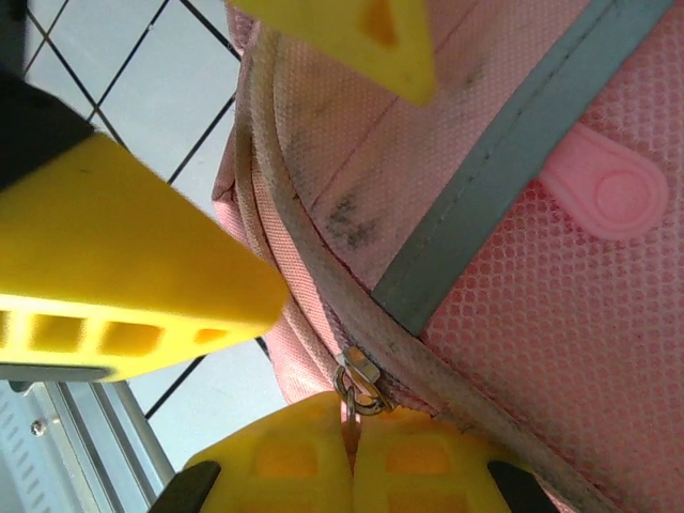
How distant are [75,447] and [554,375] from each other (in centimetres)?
33.0

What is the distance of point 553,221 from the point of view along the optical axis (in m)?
0.074

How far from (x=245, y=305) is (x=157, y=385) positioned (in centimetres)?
21.0

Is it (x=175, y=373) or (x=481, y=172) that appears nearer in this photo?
(x=481, y=172)

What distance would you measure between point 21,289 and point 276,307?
46mm

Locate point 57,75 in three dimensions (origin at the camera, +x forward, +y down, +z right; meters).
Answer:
(0.331, -0.147, -0.226)

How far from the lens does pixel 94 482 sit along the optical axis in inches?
10.95

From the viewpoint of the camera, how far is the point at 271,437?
71 millimetres

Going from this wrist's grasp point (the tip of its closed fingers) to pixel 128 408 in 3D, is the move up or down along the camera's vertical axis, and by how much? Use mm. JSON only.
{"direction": "down", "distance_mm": 60}

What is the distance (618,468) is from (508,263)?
3.5 centimetres

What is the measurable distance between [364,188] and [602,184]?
0.134ft

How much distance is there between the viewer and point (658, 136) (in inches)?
2.73

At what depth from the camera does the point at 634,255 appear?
0.227 ft

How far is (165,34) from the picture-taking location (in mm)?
281

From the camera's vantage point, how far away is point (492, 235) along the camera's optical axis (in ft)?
0.245

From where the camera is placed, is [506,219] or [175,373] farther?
[175,373]

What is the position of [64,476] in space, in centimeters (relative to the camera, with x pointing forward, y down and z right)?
(29.1, 15.0, -19.3)

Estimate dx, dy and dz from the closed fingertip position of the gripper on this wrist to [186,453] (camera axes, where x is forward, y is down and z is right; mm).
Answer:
(153, 79, -93)

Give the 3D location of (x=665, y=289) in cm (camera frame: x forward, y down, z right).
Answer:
(6.7, 0.4, 5.2)

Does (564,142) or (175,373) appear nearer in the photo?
(564,142)

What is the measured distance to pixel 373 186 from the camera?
79 mm

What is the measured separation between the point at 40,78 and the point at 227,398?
30.8cm

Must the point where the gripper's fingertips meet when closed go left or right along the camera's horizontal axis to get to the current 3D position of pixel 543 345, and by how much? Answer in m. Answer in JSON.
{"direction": "right", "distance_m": 0.031}

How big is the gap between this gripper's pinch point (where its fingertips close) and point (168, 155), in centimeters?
23.5

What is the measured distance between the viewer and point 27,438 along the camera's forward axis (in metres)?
0.312
